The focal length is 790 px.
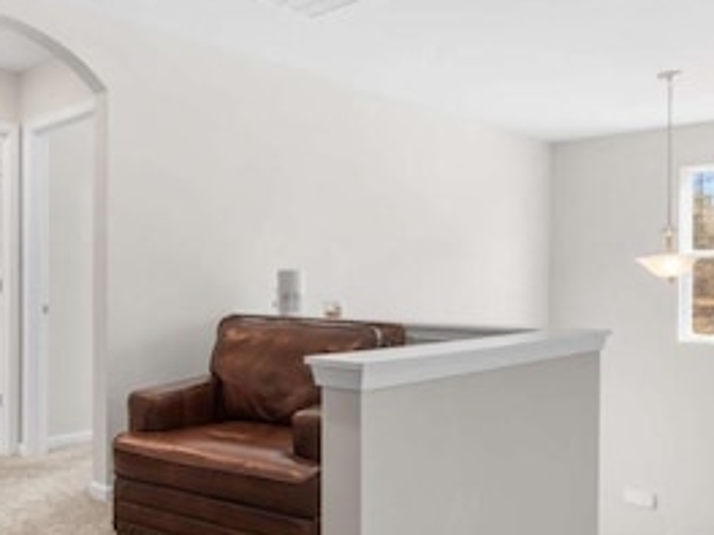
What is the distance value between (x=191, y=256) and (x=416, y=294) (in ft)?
7.54

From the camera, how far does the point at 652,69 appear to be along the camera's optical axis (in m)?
5.17

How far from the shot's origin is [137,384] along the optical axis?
142 inches

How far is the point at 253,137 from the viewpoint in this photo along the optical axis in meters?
4.35

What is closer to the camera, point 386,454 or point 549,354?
point 386,454

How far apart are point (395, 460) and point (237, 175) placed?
2.47m

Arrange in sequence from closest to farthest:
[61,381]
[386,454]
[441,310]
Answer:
1. [386,454]
2. [61,381]
3. [441,310]

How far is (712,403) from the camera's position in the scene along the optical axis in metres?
6.61

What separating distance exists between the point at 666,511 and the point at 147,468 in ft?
16.7

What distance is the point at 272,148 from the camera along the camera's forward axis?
449 centimetres

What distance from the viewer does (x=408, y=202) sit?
18.8 ft

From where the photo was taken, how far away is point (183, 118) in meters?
3.90

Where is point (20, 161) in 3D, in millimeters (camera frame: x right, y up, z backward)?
(-2038, 649, -4473)

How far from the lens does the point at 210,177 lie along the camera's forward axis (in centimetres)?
403

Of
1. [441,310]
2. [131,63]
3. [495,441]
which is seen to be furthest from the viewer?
[441,310]

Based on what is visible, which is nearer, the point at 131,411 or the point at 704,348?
the point at 131,411

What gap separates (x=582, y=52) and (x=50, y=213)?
316 cm

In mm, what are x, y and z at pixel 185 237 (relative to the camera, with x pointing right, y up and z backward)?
(-871, 150, -3870)

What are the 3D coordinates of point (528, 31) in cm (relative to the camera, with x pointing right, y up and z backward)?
(80, 118, -432)

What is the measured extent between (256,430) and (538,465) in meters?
1.05

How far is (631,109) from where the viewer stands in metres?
6.28

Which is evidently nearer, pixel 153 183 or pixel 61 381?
pixel 153 183

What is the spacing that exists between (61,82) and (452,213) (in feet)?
10.2
